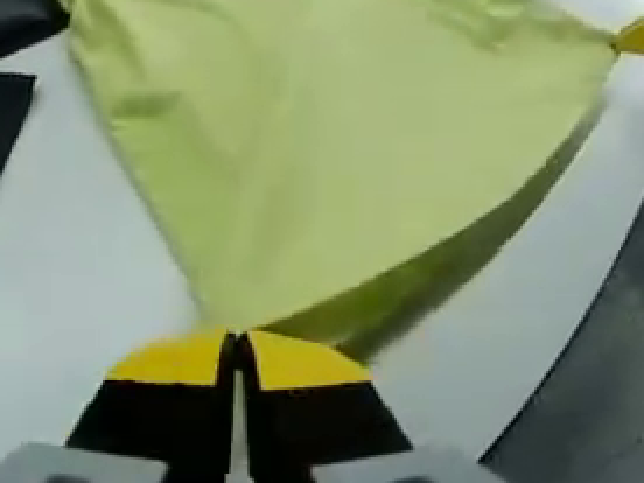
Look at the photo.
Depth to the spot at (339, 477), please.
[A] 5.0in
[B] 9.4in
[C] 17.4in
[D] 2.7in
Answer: D
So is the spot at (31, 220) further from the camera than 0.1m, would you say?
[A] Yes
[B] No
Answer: A
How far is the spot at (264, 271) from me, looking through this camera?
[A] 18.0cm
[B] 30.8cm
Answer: A
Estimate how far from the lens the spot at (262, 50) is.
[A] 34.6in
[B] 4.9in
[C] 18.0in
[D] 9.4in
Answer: D
